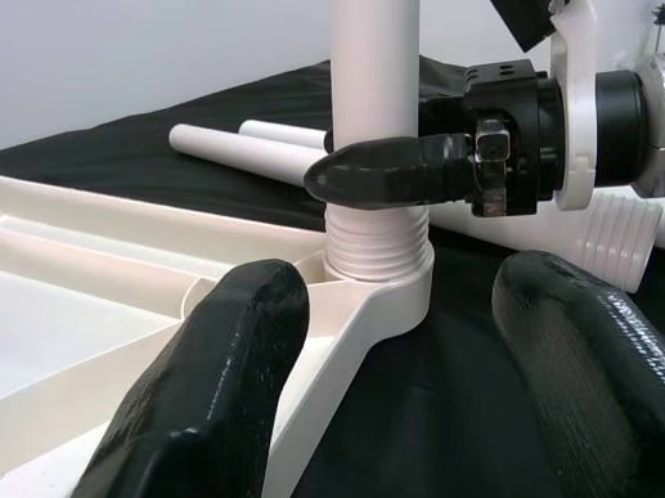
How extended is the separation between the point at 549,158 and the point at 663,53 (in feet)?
0.191

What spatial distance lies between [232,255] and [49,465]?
13.1cm

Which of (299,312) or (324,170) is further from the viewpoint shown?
(324,170)

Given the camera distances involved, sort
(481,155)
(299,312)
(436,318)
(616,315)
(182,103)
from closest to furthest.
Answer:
1. (616,315)
2. (299,312)
3. (481,155)
4. (436,318)
5. (182,103)

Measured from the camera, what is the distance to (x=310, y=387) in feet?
0.631

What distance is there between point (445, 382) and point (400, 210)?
7.7cm

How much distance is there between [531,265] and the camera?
0.296 ft

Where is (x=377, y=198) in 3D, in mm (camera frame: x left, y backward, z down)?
(-17, -197, -19)

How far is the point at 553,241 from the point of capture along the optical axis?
0.277 metres

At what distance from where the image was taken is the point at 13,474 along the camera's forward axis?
186 mm

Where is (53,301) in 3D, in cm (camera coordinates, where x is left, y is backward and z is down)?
(14.9, -28.5, 2.8)

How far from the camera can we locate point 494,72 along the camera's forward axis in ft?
0.679

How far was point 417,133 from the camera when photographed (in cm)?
21.8

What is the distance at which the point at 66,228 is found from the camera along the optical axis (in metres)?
0.348

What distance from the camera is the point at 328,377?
20.4cm

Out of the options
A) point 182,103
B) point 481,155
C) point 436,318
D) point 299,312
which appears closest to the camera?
point 299,312

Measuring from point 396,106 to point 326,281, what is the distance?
0.087m

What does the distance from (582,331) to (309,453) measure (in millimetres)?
151

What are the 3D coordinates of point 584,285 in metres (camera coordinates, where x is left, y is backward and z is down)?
(-0.037, -0.075, 0.005)

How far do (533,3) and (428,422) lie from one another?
0.527ft

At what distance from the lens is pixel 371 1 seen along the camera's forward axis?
0.188 metres

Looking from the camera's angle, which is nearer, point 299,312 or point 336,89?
point 299,312

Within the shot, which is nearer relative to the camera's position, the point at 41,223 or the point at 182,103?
the point at 41,223
